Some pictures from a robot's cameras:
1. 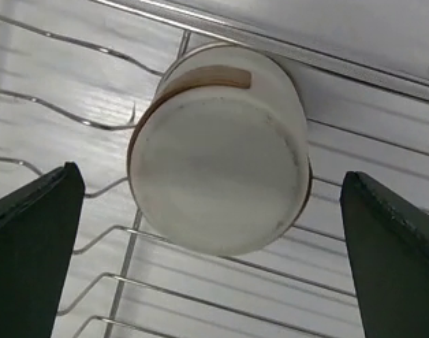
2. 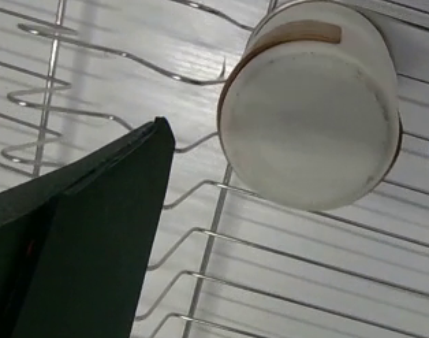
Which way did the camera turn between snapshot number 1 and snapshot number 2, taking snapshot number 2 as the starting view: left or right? Right.
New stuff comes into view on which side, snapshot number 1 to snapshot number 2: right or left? Left.
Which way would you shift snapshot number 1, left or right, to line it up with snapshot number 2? Right.
